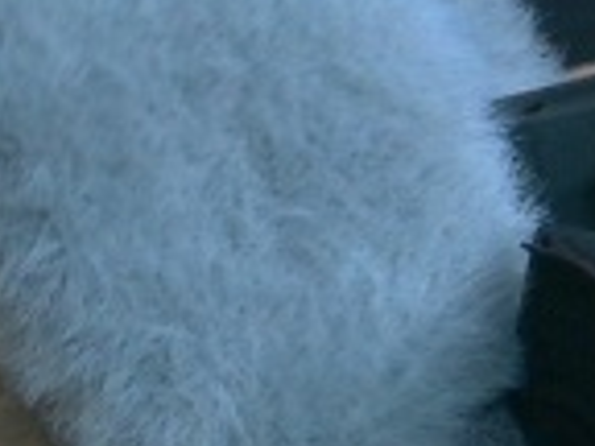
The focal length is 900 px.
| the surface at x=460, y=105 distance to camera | 104 millimeters |
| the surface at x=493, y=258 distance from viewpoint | 101 millimeters |
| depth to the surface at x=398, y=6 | 108 millimeters |
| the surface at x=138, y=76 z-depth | 93 millimeters |
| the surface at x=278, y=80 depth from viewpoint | 98 millimeters |
